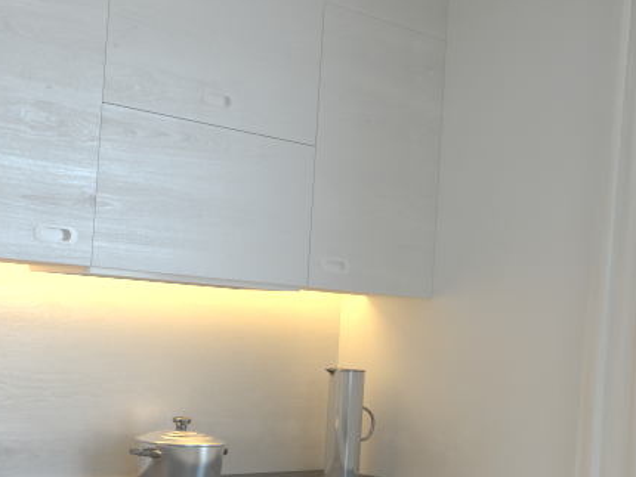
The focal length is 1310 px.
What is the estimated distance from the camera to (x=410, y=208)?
4.21m

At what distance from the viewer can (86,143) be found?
3.25 meters

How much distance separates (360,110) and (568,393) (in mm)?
1056

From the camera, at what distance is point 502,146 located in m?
4.16

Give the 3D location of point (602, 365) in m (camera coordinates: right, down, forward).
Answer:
(0.81, 0.36, 3.78)

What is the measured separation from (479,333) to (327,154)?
0.77 metres

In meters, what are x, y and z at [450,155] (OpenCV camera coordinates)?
(0.43, -0.27, 4.29)

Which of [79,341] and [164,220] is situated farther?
[79,341]

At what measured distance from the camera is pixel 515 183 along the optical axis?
162 inches

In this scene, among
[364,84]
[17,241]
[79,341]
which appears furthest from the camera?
[364,84]

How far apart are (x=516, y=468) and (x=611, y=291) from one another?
636mm

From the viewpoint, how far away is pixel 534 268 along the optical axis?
4036 mm

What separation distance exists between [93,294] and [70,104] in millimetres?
733

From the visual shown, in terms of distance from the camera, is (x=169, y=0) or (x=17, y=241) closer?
(x=17, y=241)

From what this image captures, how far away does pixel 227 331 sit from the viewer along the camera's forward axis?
13.6 ft

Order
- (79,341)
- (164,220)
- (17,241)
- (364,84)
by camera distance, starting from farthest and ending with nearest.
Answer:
(364,84) > (79,341) > (164,220) > (17,241)

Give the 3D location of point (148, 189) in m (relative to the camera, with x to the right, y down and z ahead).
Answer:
(-0.44, -0.13, 3.39)

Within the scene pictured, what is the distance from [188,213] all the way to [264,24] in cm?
61

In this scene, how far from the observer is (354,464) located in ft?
13.8

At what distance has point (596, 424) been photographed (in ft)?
12.3

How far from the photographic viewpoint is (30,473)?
3580mm

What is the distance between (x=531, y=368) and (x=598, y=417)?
1.01ft

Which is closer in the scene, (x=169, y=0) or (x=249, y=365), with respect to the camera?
(x=169, y=0)
